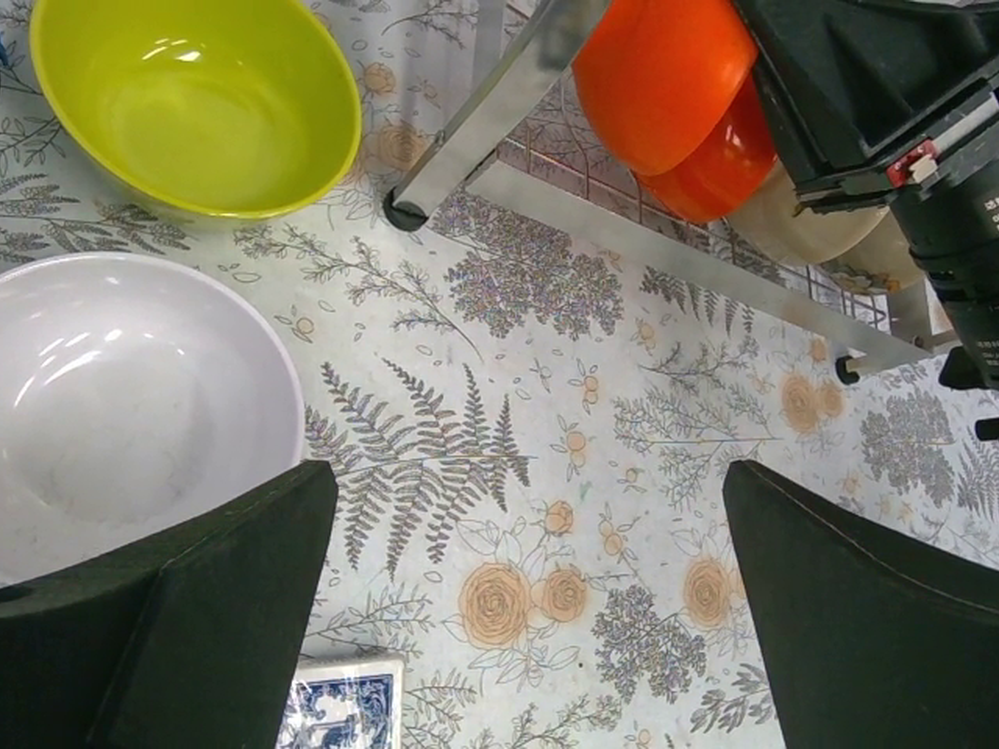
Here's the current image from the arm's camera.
* **the orange bowl at (662,69) side-to-side offset (inches; count right as positive):** +1.9
* **the white bowl at (95,409) side-to-side offset (inches; use signs: + is right):** -6.3
* **the yellow-green bowl at (197,86) side-to-side offset (inches; use signs: + is right):** -5.8
* **the orange bowl at (662,69) distance from viewpoint (inches):** 10.0
